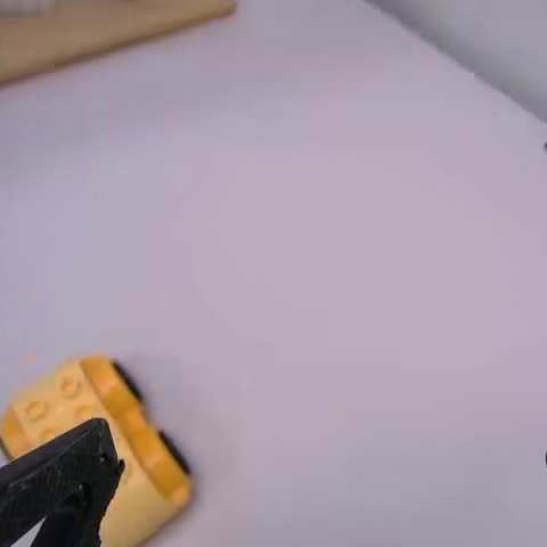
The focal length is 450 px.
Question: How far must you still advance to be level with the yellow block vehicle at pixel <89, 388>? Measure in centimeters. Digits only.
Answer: 9.5

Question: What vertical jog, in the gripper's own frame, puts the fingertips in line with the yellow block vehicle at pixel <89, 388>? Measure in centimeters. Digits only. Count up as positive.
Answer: -6.5

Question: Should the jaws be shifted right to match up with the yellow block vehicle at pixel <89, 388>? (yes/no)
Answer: no

